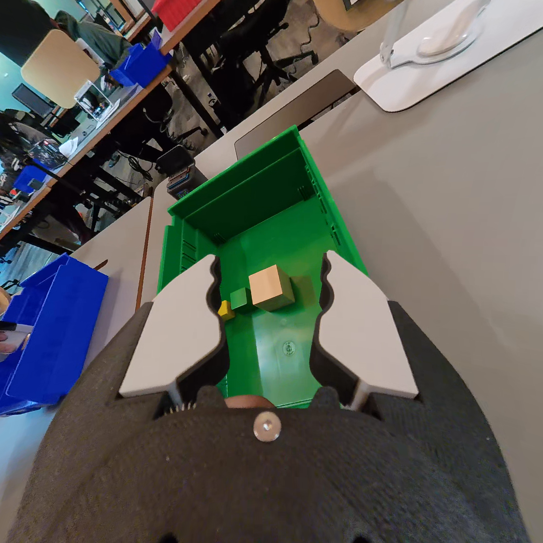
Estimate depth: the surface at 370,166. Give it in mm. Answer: 320
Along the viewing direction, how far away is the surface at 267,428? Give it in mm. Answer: 52
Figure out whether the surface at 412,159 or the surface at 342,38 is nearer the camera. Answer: surface at 412,159
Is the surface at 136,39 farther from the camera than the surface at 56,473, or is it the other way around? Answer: surface at 136,39
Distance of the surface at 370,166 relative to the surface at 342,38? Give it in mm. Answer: 2322
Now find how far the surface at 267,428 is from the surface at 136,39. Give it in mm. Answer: 4436
